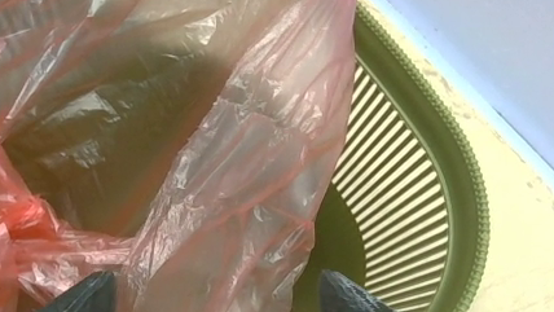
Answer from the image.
Along the tool's pointing axis, how far past the tip is the bag at (x=97, y=91)?
a: 0.136 m
b: 0.246 m
a: 0.136 m
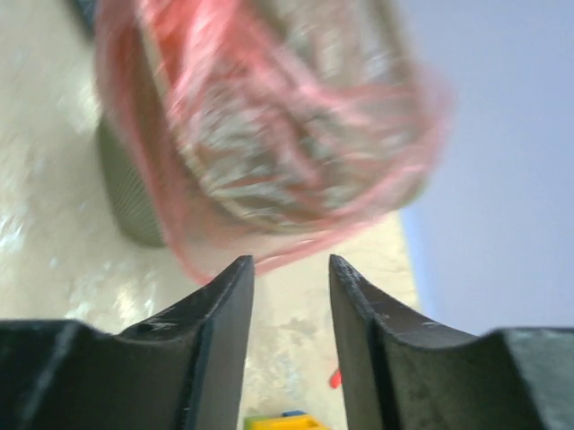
Along the tool's pointing axis, how far past the tip is the red trash bag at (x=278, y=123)?
a: 0.177 m
b: 0.113 m
b: 0.113 m
